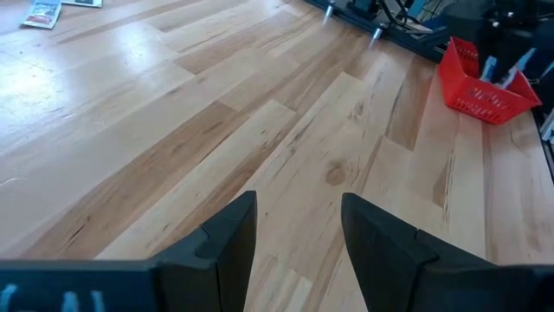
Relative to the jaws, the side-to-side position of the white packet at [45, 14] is 29.6 cm left.
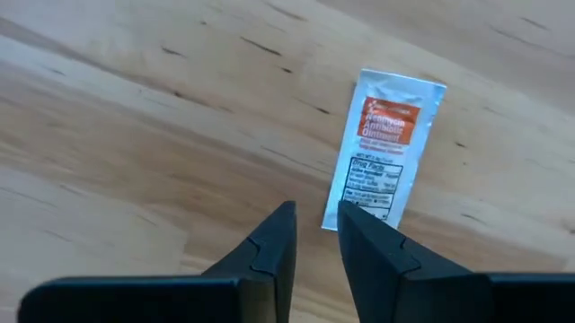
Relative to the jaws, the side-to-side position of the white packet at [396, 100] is 2.8 cm right.
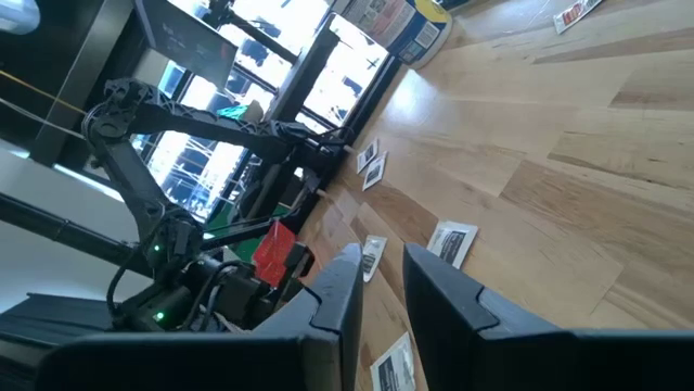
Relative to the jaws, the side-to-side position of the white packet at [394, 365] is 2.6 cm right.
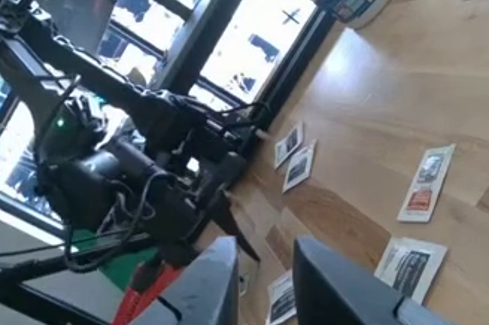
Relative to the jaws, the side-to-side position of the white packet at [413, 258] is 11.2 cm right.
